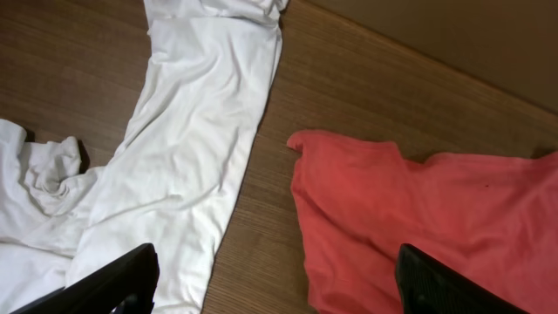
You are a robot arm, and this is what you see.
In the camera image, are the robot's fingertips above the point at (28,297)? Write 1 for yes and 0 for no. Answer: 1
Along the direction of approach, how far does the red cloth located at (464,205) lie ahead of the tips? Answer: 19.8 centimeters
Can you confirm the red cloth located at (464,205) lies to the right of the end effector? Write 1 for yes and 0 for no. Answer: 1
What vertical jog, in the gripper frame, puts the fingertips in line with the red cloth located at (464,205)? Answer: 12.1 centimeters down
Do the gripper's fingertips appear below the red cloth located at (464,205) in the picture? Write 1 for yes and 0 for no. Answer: 1
